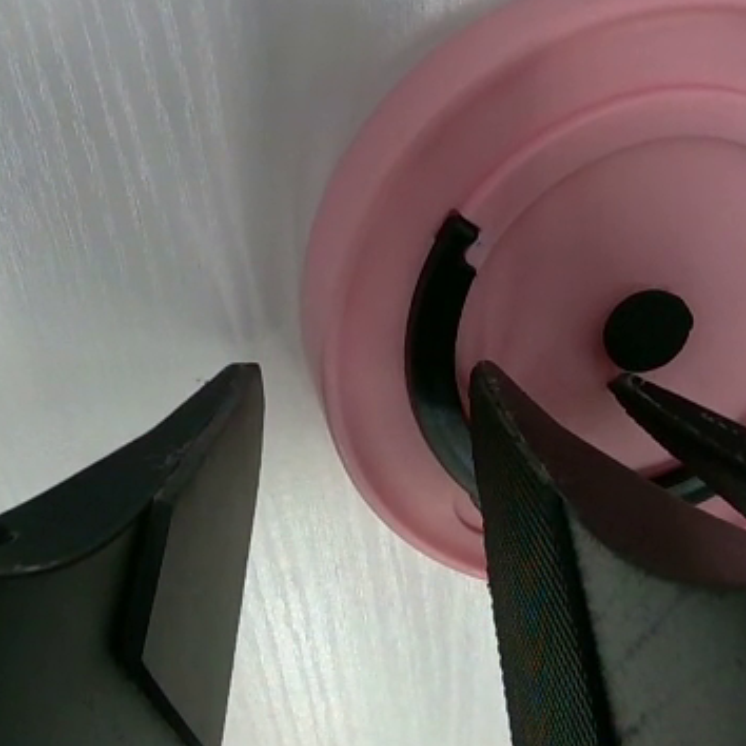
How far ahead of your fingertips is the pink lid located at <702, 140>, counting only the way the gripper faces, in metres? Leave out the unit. 0.025
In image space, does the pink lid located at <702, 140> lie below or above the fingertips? above
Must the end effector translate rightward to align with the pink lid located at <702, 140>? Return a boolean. true
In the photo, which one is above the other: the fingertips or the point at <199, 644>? the fingertips
